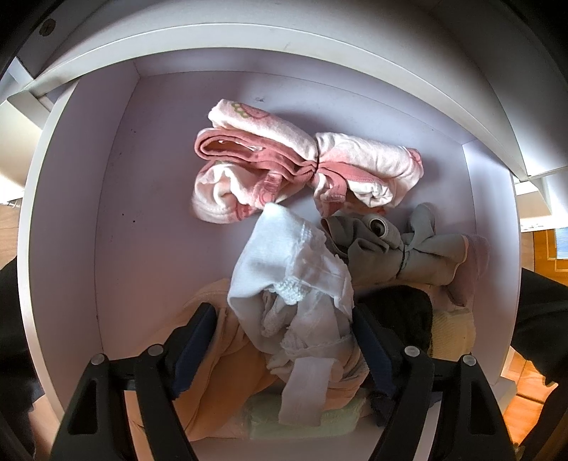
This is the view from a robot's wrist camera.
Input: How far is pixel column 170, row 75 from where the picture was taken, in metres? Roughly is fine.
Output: 0.19 metres
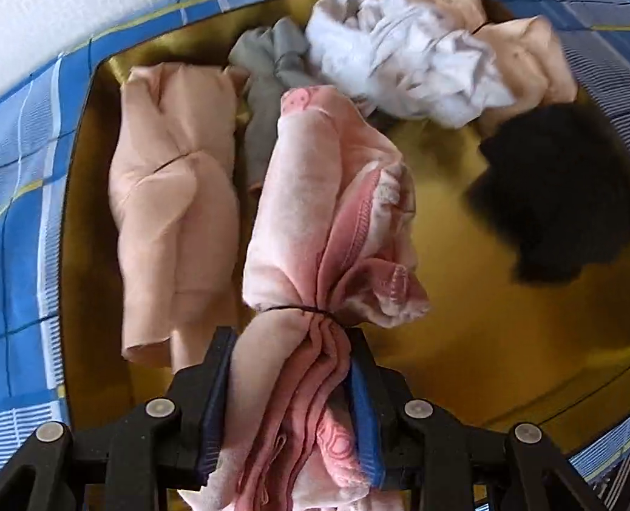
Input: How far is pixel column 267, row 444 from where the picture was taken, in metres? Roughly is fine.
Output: 0.09 metres
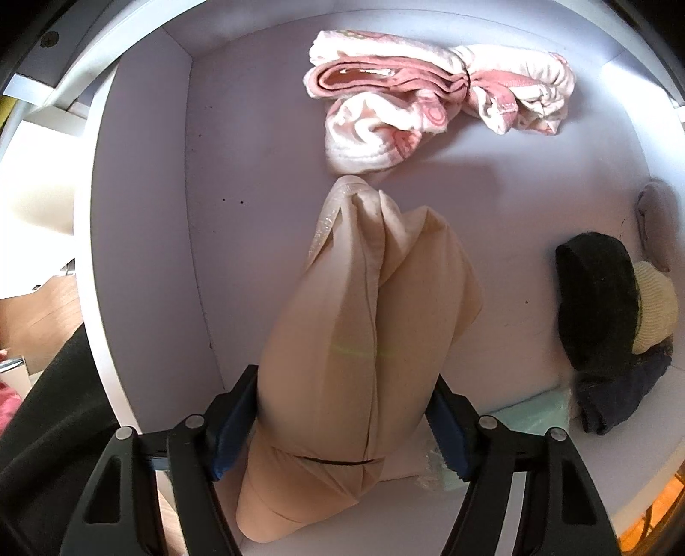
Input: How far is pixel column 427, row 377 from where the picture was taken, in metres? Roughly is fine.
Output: 0.09 metres
